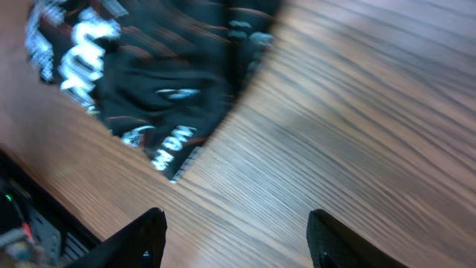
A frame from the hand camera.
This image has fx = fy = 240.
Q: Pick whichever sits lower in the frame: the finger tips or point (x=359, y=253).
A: point (x=359, y=253)
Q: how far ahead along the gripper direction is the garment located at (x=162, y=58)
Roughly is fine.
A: approximately 10 centimetres
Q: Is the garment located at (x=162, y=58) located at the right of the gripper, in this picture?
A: no
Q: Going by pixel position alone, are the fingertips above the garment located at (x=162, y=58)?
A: no
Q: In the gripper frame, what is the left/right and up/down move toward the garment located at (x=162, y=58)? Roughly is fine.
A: 5 centimetres to the left, 5 centimetres up
